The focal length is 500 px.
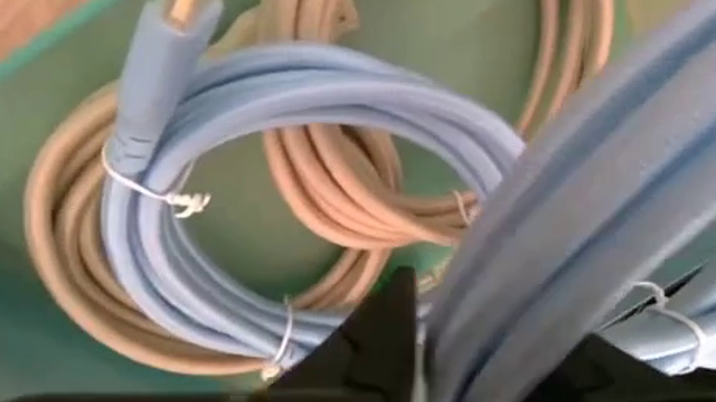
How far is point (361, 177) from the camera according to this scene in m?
0.158

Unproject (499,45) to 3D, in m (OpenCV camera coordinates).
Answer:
(0.054, -0.059, 0.186)

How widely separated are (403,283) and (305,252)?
4.73 inches

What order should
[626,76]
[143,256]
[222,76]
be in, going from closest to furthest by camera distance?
[626,76], [222,76], [143,256]

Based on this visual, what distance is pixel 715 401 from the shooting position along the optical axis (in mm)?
35

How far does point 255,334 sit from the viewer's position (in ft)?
0.604

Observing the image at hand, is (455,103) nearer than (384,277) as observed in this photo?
Yes

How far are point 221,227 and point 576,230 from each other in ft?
0.508

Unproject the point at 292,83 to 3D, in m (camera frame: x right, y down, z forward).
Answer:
(-0.014, -0.026, 0.111)

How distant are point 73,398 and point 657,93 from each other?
0.066m

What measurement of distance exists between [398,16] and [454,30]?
0.073 ft

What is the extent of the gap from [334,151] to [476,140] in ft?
0.139

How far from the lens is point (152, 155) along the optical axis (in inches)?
4.67

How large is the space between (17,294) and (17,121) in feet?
0.213

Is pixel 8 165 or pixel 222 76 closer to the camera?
pixel 222 76

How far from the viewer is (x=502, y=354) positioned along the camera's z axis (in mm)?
71

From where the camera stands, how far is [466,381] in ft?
0.245

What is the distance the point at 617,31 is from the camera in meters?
0.195

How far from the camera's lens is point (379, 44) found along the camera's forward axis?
174mm

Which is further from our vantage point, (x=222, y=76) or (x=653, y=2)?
(x=653, y=2)

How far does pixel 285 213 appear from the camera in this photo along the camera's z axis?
0.199 metres

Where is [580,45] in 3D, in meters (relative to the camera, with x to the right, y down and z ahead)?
(0.082, -0.058, 0.180)

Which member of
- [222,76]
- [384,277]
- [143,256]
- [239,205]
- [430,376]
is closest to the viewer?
[430,376]
